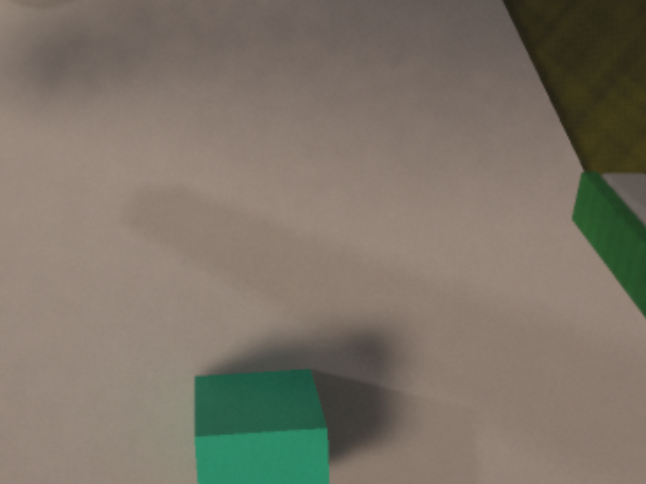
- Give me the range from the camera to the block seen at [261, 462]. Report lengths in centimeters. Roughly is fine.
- That's 15 centimeters.
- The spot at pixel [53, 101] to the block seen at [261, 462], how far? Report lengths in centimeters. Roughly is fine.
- I'd say 7 centimeters.
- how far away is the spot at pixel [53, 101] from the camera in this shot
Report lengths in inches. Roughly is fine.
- The spot at pixel [53, 101] sits about 6 inches away.
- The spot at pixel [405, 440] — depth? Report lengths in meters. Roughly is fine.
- The spot at pixel [405, 440] sits about 0.17 meters away.
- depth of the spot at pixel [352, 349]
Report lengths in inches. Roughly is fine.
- It's roughly 7 inches from the lens.
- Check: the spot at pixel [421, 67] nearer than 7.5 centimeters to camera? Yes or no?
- no
